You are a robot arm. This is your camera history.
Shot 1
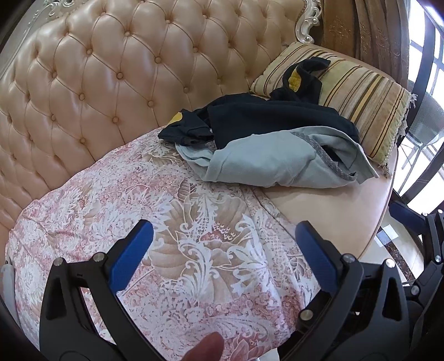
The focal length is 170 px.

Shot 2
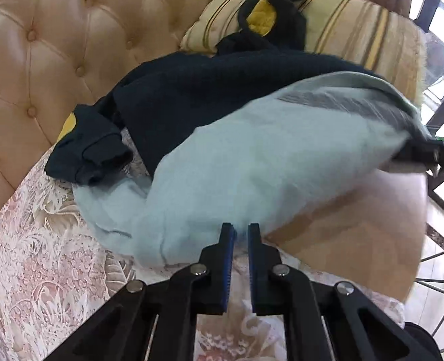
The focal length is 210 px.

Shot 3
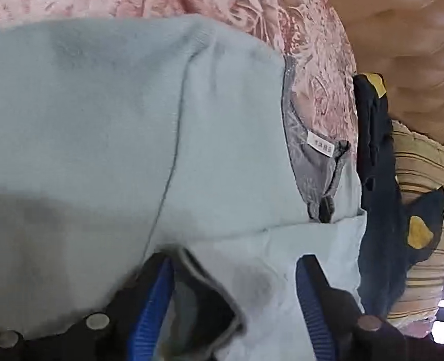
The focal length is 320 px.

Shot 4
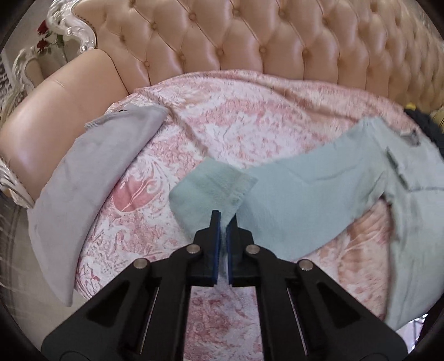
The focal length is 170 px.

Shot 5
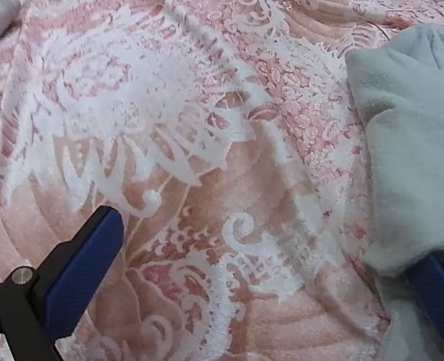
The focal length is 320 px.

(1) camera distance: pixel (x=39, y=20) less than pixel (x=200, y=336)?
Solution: No
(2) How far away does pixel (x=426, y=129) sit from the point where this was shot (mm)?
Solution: Roughly 124 mm
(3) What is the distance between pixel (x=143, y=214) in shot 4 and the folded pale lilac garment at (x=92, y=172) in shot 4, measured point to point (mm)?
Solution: Roughly 121 mm
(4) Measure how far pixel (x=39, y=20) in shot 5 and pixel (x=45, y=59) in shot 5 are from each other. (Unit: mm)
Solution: Roughly 85 mm
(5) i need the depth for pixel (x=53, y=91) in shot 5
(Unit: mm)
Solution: Roughly 187 mm
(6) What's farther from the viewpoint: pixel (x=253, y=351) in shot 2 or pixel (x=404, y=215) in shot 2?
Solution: Pixel (x=404, y=215) in shot 2
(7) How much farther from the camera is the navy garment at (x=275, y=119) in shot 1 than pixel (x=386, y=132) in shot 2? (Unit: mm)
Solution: 223 mm
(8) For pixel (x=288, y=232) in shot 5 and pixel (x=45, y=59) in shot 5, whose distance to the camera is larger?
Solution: Pixel (x=45, y=59) in shot 5
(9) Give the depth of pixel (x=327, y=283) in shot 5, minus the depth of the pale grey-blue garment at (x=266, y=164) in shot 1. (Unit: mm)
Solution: -168 mm
